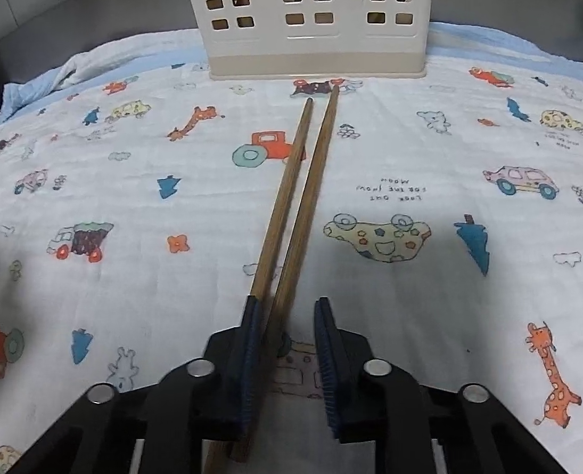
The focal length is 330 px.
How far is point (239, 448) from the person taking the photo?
0.348 feet

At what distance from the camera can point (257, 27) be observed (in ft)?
0.714

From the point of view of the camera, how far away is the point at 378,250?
0.150 metres

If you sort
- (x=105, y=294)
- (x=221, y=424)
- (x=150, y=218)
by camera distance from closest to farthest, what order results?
(x=221, y=424), (x=105, y=294), (x=150, y=218)

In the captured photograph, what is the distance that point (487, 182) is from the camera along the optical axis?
0.166m

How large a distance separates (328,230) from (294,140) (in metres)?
0.072

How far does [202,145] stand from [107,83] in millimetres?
208

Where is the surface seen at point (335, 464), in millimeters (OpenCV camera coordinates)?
(17, 85, 100)

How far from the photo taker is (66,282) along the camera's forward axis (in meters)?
0.156

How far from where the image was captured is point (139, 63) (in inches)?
12.08

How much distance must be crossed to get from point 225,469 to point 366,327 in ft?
0.268

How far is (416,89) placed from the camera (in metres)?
0.225

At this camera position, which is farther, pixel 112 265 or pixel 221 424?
pixel 112 265

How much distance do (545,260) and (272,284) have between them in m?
0.142

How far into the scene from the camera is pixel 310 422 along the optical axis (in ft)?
0.364

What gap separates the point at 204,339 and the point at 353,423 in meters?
0.086

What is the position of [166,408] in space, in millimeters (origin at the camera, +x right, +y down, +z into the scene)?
(-27, 38, 61)

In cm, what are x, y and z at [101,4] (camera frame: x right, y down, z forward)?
(-22.8, -27.7, 26.9)

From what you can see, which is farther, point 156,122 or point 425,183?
point 156,122

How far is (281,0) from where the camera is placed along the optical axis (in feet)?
0.638

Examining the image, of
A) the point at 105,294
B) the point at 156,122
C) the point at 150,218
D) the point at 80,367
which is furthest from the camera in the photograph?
the point at 156,122

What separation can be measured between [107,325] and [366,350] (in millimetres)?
124

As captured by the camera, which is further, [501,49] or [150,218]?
[501,49]
